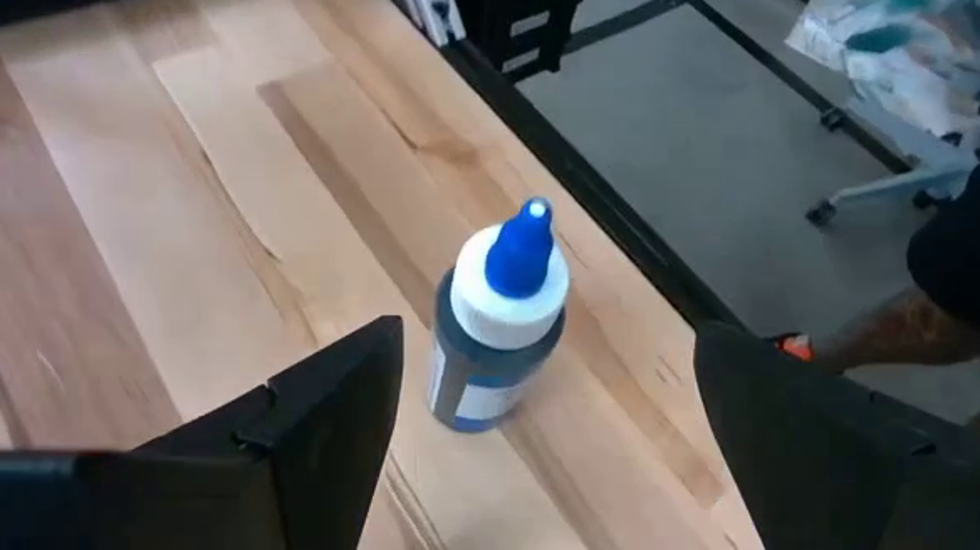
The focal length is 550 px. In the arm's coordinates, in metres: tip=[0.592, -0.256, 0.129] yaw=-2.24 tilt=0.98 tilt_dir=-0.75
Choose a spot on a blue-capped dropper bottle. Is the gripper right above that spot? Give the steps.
Blue-capped dropper bottle: at (499, 314)
Where the gripper would land: (505, 476)
Error right in the image ≈ -0.011 m
Error up in the image ≈ 0.013 m
Image right, in the arm's axes = (cos(yaw), sin(yaw)) = (cos(-2.24), sin(-2.24)) = (-0.620, -0.784)
Image up, in the arm's axes = (-sin(yaw), cos(yaw)) = (0.784, -0.620)
Move = error right * image right + error up * image up = -0.011 * (-0.620, -0.784) + 0.013 * (0.784, -0.620) = (0.017, 0.001) m
Goal = tip + move = (0.592, -0.256) + (0.017, 0.001) = (0.609, -0.255) m
Length of the move = sqrt(0.017^2 + 0.001^2) = 0.017 m
Lined up (within 0.02 m)? 0.017 < 0.02, so yes
